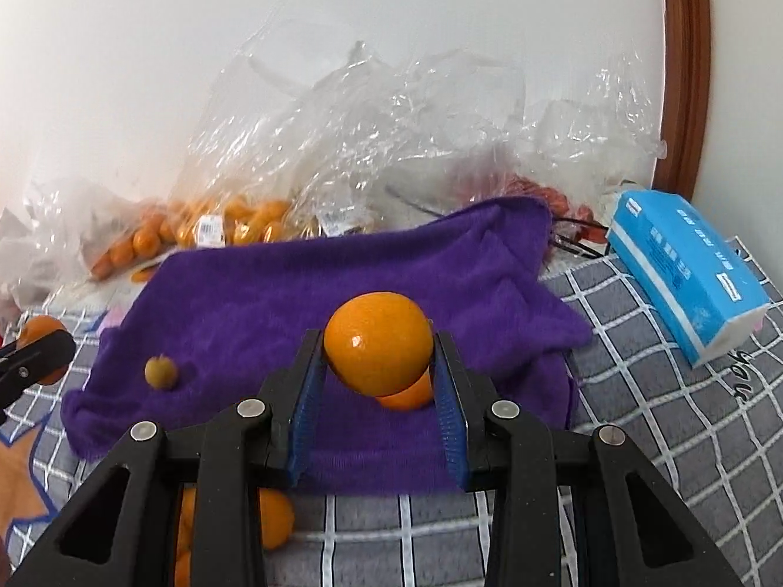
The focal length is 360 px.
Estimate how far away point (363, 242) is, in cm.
32.5
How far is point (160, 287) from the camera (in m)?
0.307
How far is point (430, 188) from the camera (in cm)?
33.5
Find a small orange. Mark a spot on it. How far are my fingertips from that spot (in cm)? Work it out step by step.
Where the fingertips would meet: pixel (381, 348), depth ≈ 12.9 cm
Small orange: pixel (376, 340), depth ≈ 10.3 cm
Forward = object depth - fingertip depth = 10.3 - 12.9 = -2.6 cm
Right of the fingertips ≈ -0.2 cm
Down from the fingertips ≈ -1.0 cm
Total distance = √(forward² + right² + down²) = √((-2.6)² + (-0.2)² + (-1.0)²) = 2.8 cm
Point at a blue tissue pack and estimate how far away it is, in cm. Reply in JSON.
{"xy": [686, 292], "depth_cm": 18.8}
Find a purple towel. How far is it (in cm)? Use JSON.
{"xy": [229, 314], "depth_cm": 30.4}
